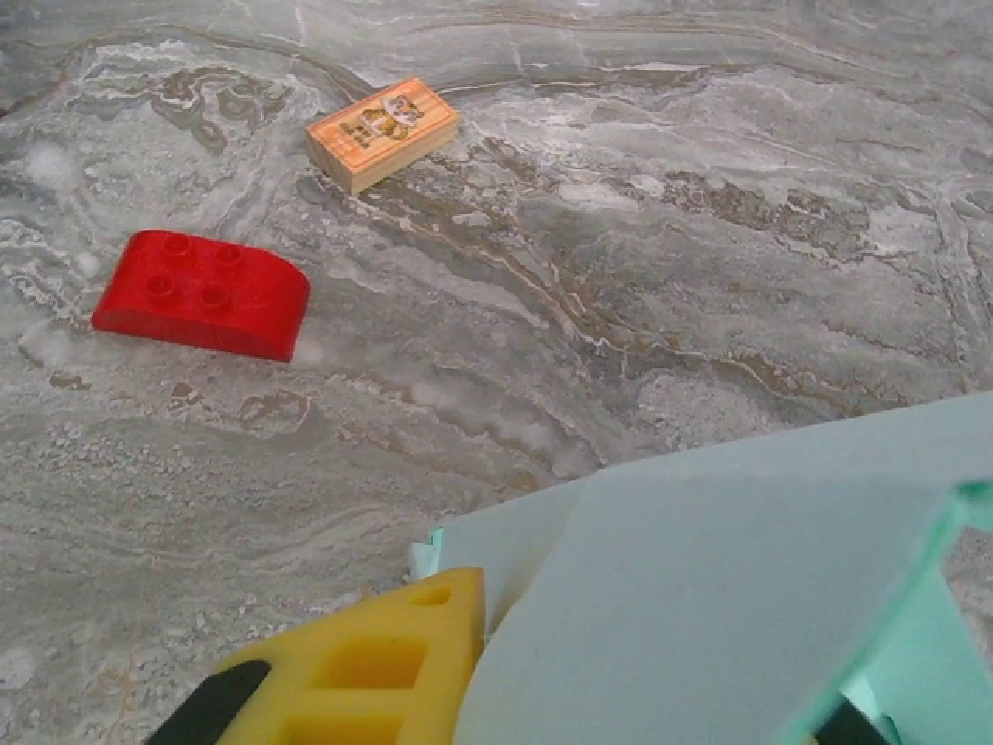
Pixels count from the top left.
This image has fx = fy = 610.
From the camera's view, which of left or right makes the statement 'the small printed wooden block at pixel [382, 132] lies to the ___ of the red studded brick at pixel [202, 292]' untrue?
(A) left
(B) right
(A)
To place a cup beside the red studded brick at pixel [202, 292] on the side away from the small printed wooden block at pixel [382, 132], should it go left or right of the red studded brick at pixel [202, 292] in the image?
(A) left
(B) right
(A)
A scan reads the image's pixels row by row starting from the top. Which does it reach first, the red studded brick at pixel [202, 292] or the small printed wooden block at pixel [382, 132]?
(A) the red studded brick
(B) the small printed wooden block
(B)
